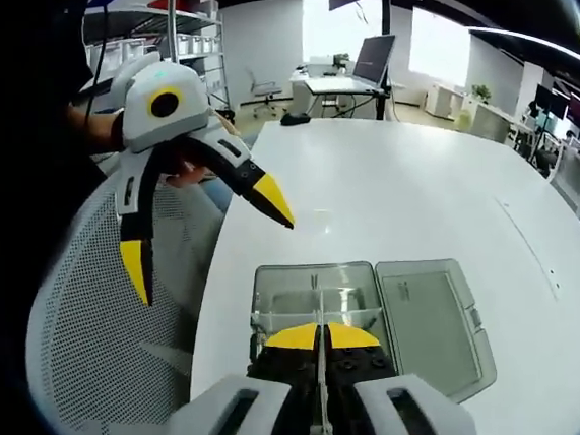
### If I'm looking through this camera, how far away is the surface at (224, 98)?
Roughly 123 in.

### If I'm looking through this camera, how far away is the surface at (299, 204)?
Roughly 14 in.

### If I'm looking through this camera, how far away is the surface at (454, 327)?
Roughly 6 in.

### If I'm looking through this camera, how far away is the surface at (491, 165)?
Roughly 18 in.

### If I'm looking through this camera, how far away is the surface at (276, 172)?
Roughly 17 in.

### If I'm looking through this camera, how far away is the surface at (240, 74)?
Roughly 144 in.

